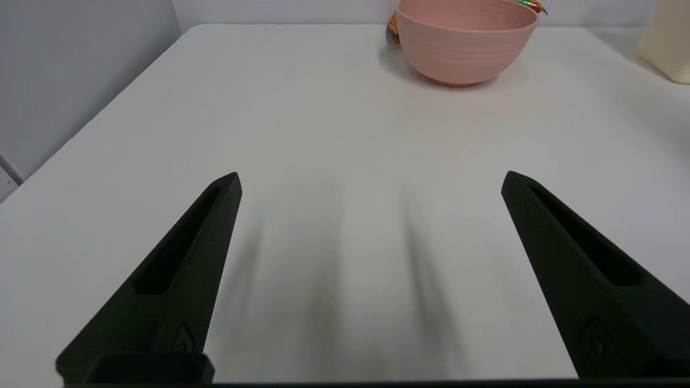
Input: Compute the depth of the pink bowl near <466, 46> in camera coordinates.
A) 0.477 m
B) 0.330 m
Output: B
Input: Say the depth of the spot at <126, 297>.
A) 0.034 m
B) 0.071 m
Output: B
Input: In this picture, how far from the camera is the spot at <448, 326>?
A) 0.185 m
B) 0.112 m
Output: A
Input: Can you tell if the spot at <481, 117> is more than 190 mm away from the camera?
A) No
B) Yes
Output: B
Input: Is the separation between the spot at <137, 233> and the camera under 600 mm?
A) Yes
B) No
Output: A
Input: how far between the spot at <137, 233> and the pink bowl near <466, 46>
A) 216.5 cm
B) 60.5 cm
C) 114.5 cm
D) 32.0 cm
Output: D
